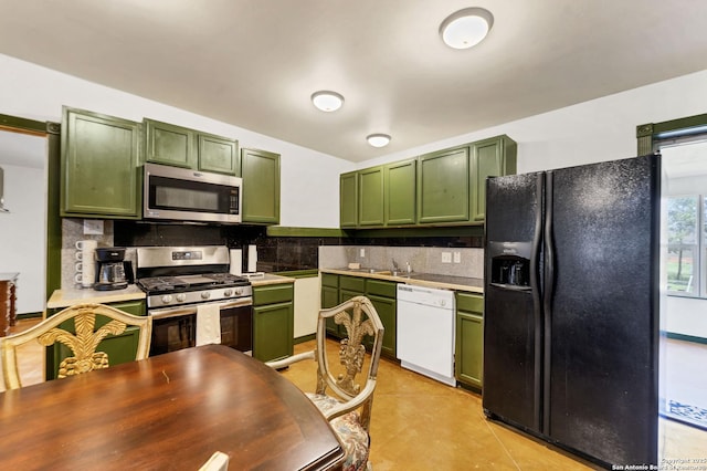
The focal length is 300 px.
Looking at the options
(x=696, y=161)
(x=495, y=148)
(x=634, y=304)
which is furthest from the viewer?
(x=696, y=161)

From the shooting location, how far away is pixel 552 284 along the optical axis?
1.88 metres

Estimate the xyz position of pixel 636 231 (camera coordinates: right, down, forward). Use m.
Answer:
(1.53, -0.02, 1.62)

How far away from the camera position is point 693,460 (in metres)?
1.80

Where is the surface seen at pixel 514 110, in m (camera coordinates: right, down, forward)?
(1.46, -1.14, 2.73)

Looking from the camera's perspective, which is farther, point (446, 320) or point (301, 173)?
point (301, 173)

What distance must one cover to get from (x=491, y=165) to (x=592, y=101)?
2.99 ft

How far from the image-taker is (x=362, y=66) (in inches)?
83.0

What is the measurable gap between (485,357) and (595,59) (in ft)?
7.10

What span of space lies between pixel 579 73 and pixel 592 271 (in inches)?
56.3

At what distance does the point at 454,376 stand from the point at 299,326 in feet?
6.34

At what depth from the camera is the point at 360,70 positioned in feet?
7.05

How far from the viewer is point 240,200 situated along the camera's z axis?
287 cm

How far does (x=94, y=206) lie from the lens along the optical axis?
224 centimetres

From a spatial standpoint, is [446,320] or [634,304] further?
[446,320]

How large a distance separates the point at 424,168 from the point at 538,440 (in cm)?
250

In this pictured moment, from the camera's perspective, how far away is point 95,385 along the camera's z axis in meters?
1.06

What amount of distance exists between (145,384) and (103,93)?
8.52 feet

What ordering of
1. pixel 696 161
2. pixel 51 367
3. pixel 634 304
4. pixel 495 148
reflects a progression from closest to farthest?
1. pixel 634 304
2. pixel 51 367
3. pixel 495 148
4. pixel 696 161

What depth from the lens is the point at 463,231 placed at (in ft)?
10.7

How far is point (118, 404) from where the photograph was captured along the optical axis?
3.11ft

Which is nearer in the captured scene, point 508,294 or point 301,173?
point 508,294

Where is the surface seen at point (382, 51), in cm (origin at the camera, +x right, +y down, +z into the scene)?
(19, -118, 193)
